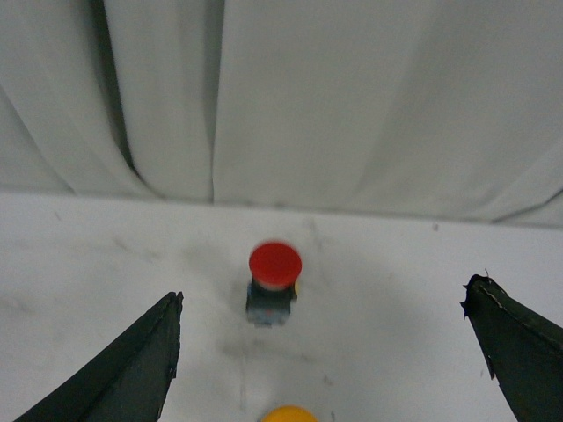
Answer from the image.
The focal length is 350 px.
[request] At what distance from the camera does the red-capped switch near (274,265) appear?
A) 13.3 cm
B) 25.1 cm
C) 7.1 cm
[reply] B
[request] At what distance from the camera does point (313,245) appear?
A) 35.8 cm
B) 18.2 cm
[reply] A
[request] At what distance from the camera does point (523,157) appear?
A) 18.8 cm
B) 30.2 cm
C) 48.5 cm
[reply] B
